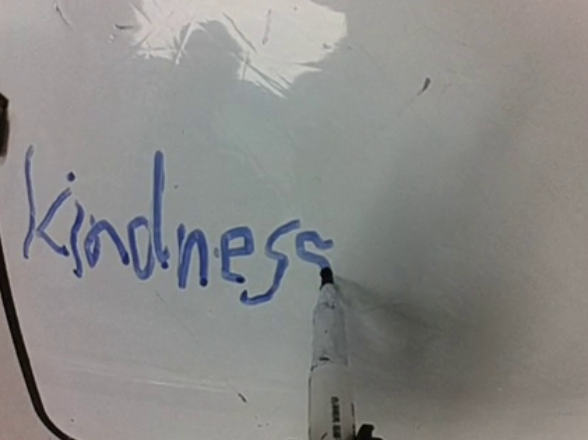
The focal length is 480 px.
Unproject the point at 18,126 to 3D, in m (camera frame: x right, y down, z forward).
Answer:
(-0.085, -0.028, 0.130)

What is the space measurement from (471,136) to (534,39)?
0.029 m

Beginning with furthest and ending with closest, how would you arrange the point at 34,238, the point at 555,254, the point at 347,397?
the point at 34,238
the point at 555,254
the point at 347,397

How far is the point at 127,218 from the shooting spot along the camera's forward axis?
0.447ft

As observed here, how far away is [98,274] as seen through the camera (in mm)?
146

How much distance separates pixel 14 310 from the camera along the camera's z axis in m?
0.162

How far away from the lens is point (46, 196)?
13.8cm

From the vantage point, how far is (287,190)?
12.5cm

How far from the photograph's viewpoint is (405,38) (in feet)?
0.341

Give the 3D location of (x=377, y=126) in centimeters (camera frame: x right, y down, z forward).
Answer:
(2.0, -2.3, 11.4)

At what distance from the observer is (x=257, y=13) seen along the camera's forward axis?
0.352ft

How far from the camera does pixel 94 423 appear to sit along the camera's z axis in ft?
0.591

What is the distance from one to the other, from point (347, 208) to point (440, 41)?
1.90 inches

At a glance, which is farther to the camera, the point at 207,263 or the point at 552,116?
the point at 207,263

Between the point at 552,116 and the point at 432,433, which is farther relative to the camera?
the point at 432,433

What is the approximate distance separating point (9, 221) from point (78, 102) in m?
0.053

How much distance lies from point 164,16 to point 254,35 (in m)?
0.024

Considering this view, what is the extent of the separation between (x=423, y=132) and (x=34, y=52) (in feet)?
0.362

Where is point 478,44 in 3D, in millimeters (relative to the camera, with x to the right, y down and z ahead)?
(42, -41, 101)

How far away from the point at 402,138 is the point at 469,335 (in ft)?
0.205

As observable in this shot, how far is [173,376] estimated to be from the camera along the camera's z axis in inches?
6.25

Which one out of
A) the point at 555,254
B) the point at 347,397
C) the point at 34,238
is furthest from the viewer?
the point at 34,238
